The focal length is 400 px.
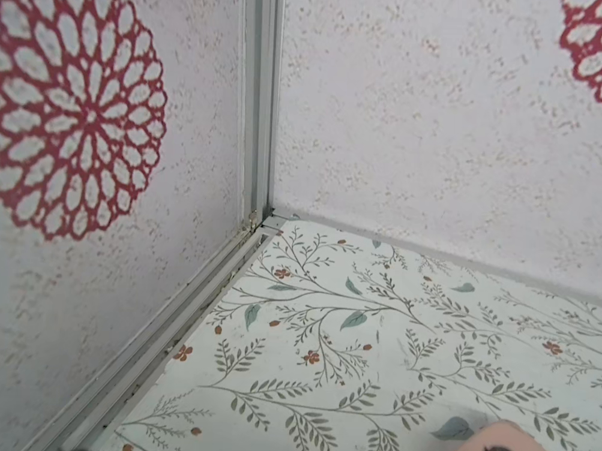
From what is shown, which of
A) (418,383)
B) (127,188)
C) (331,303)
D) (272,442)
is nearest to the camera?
(272,442)

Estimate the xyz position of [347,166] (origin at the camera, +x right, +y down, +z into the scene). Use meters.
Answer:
(0.057, -0.069, 0.513)

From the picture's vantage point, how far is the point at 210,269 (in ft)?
1.605

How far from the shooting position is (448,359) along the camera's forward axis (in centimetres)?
34.5

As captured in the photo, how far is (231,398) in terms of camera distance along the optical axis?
0.972ft

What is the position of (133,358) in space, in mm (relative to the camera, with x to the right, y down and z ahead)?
(-163, 122, 382)

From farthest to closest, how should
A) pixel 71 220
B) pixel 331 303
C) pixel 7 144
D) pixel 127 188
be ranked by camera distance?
1. pixel 331 303
2. pixel 127 188
3. pixel 71 220
4. pixel 7 144

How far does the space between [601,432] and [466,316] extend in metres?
0.127

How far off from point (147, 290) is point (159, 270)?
0.023 metres

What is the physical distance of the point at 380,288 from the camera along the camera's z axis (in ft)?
1.361

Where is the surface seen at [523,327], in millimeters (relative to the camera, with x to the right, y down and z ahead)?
(211, 92, 384)

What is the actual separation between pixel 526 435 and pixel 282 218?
36.4 centimetres

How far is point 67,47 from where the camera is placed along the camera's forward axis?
0.861 ft

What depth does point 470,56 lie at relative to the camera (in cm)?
41.6

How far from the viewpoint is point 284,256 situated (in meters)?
0.445

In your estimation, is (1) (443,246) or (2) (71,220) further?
(1) (443,246)

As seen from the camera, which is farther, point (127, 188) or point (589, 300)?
point (589, 300)

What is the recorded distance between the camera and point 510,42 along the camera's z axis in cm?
39.9

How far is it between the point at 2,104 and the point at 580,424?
1.447ft

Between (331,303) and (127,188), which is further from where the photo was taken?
(331,303)

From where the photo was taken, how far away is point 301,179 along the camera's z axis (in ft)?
1.795

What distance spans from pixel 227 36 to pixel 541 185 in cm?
36.9

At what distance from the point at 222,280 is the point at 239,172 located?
0.154 m
